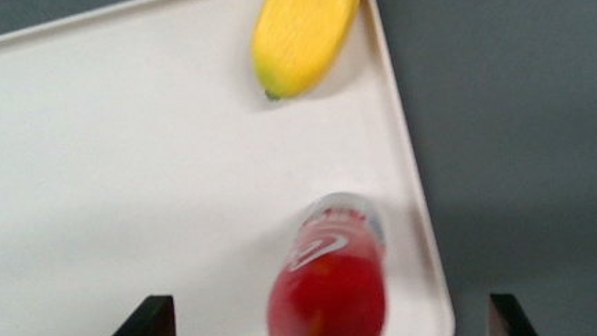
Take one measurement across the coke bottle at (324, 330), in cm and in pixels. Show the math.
True span: about 4.0 cm
Edge pixels: (266, 325), (380, 335)
Span in the image = sqrt((380 - 266)^2 + (335 - 325)^2) = 114 px
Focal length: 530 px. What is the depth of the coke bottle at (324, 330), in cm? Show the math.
Distance = focal length * true span / span in the image = 530 * 4.0 / 114 = 18.6 cm
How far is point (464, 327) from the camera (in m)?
0.334
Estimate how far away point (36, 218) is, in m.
0.325
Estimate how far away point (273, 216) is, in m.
0.326
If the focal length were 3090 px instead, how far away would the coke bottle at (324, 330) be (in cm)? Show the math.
Distance = focal length * true span / span in the image = 3090 * 4.0 / 114 = 108.4 cm
